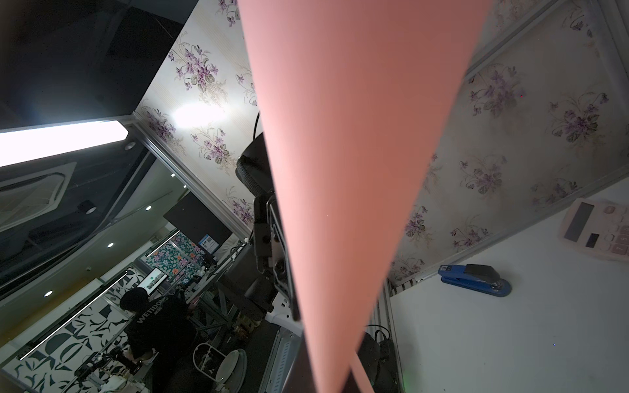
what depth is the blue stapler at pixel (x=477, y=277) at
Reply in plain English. From the viewpoint of this photo, the blue stapler at pixel (x=477, y=277) is 51.1 centimeters away.
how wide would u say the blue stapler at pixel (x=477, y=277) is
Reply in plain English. A gripper closing on the blue stapler at pixel (x=477, y=277) needs an opening of about 6.4 centimeters.
